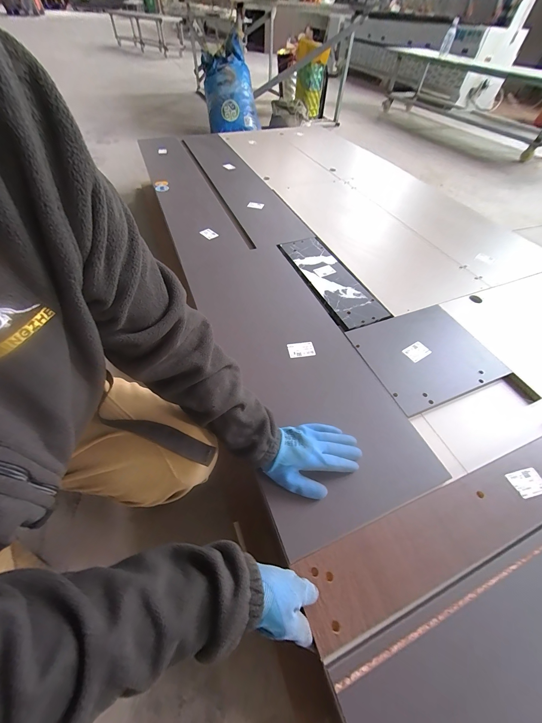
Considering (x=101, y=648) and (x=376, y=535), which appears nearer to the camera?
(x=101, y=648)

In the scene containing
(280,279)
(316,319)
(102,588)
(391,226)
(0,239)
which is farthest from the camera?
(391,226)

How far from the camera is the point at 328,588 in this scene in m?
0.373

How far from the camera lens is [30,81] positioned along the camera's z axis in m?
0.153

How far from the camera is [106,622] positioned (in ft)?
0.766

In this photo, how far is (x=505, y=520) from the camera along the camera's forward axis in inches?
17.04

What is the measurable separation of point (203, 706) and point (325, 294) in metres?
0.899

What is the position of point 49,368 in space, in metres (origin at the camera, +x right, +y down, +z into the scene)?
(-0.177, 0.006, 0.213)

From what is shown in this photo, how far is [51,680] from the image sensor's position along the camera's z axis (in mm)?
202

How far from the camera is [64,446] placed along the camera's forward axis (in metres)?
0.259

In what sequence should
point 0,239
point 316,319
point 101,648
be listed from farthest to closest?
1. point 316,319
2. point 101,648
3. point 0,239

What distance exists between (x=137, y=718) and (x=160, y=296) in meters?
0.730

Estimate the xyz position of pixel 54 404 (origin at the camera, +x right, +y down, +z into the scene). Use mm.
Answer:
(-183, 36, 226)

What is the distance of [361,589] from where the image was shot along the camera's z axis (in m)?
0.375

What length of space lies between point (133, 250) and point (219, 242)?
756mm

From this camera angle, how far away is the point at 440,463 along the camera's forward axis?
490mm

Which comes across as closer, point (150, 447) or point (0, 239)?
point (0, 239)

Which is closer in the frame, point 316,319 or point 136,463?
point 136,463

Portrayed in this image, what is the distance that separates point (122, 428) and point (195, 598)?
23.9 centimetres

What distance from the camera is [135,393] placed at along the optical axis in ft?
1.508

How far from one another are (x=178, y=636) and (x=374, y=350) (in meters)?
0.583

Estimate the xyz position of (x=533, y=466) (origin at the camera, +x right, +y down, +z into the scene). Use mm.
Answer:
(480, 191, 489)

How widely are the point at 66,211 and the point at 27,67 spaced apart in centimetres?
7.2
